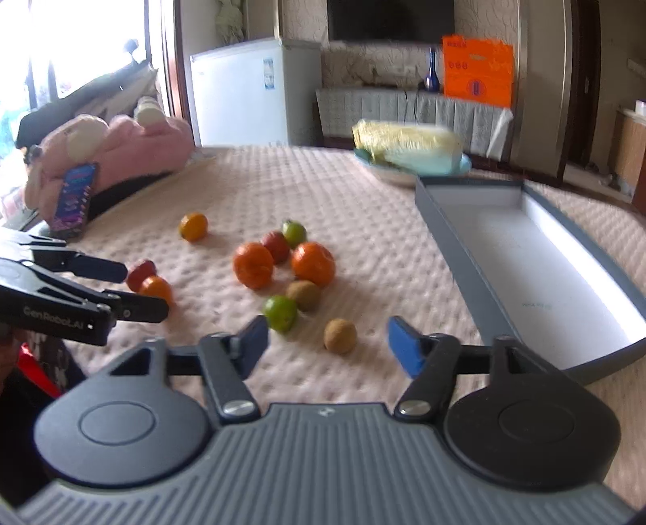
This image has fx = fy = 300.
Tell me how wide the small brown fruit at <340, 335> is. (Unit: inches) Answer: Just about 0.9 inches.
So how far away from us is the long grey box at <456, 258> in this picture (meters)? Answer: Approximately 0.247 meters.
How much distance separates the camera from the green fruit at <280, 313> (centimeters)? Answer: Its depth is about 21.0 centimeters.
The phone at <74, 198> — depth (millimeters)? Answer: The camera is 372 millimeters from the phone at <74, 198>.
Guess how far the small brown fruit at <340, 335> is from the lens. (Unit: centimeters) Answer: Looks like 19.3 centimeters.
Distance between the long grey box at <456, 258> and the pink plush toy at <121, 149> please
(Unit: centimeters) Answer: Best guess: 56.6 centimeters.
